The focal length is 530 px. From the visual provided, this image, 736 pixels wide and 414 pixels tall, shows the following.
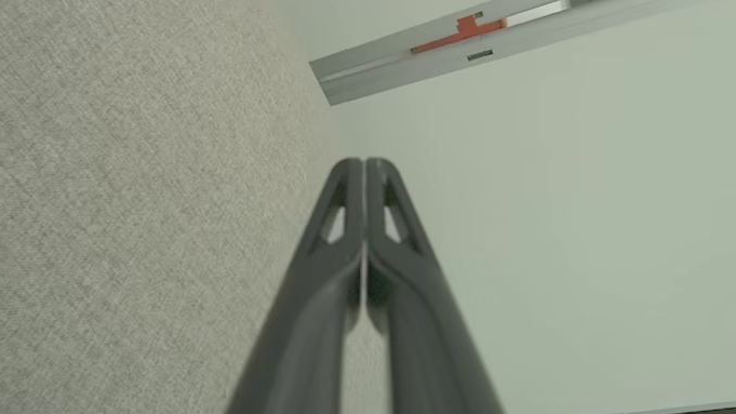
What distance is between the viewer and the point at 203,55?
27.4 cm

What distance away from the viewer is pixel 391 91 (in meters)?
0.767

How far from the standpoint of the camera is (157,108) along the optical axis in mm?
231

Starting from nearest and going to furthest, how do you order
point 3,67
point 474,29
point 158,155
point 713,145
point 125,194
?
point 3,67 < point 125,194 < point 158,155 < point 474,29 < point 713,145

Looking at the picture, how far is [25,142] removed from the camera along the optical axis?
170 mm

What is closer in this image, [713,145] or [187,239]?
[187,239]

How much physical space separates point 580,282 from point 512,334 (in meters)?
0.186

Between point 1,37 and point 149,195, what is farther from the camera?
point 149,195

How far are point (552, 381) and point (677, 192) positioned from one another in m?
0.515

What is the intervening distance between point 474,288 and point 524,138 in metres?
0.331

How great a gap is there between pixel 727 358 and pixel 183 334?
1.149 meters

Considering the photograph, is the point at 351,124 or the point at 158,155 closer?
the point at 158,155

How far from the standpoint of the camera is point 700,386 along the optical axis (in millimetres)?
1115

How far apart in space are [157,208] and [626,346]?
106.0 cm

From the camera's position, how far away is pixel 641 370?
1103mm

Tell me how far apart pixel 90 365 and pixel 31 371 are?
2.2cm

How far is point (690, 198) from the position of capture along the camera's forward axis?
83.1 centimetres

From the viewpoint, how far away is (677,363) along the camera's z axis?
1078mm

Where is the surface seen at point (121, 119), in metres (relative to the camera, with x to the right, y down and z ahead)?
(-0.102, -0.036, 0.211)

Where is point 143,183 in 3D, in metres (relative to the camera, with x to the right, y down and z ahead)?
(-0.094, -0.010, 0.217)

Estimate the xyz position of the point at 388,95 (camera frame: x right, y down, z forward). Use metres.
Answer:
(0.032, -0.168, 0.772)

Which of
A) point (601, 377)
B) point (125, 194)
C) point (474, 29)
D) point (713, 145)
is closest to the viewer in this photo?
point (125, 194)

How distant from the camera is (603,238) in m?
0.898
